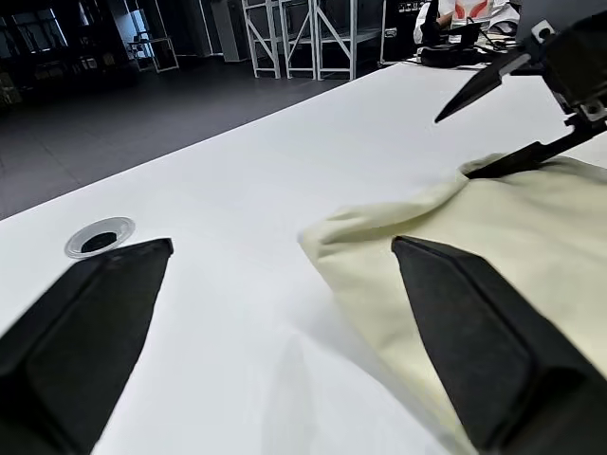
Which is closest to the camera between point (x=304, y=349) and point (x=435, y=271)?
Point (x=435, y=271).
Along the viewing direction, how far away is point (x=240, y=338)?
Approximately 18.5 cm.
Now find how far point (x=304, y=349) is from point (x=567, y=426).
Approximately 14.1 cm.
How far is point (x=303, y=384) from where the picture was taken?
Approximately 15.6 cm.
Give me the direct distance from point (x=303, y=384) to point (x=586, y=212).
Approximately 24.1 cm.
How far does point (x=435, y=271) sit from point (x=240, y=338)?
Approximately 14.5 cm.
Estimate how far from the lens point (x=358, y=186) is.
Approximately 32.8 cm.
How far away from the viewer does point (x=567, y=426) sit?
Approximately 4.3 cm.
